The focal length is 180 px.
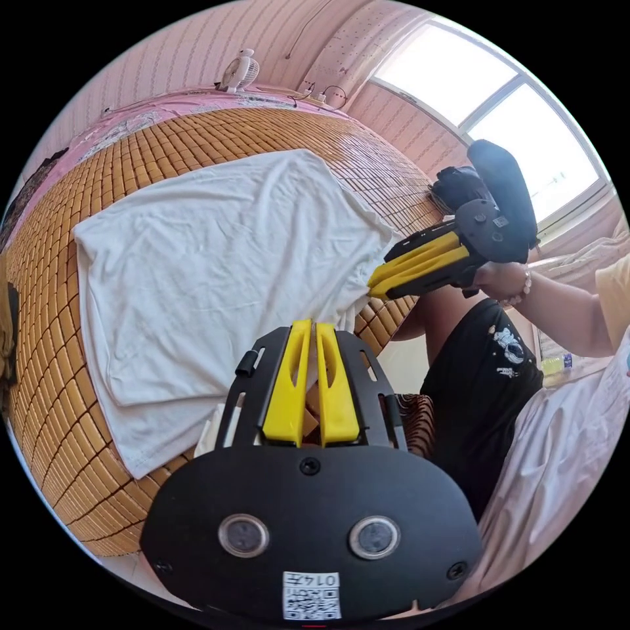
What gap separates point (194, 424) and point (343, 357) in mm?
138

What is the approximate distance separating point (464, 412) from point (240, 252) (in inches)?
14.59

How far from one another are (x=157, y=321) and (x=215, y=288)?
64mm

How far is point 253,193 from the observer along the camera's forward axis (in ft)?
0.71

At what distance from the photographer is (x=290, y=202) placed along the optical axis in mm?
235

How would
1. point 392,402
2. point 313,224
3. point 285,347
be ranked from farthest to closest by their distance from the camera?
point 313,224 → point 285,347 → point 392,402

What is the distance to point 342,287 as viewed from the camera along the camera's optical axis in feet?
0.72

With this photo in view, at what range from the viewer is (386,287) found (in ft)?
0.54

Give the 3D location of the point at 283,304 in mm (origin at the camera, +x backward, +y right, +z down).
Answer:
(-185, -35, -16)

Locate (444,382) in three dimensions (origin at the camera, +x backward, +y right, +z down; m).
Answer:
(-0.258, 0.213, 0.106)

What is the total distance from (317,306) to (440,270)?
4.93 inches

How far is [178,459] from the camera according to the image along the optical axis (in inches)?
4.09

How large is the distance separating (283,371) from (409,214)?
48.0 cm

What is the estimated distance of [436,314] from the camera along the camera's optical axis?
33.2 centimetres

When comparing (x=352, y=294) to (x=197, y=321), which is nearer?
(x=197, y=321)

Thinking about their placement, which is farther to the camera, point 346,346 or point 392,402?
point 346,346

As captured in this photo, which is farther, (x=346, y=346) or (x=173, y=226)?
(x=173, y=226)

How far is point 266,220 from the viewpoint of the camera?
0.688 ft

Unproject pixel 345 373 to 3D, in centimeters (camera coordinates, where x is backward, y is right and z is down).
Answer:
(-8.4, 1.3, 2.5)

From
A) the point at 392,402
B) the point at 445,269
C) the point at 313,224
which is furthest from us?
the point at 313,224

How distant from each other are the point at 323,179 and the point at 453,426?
472mm

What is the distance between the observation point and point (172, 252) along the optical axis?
15.2cm

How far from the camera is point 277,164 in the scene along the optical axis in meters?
0.26
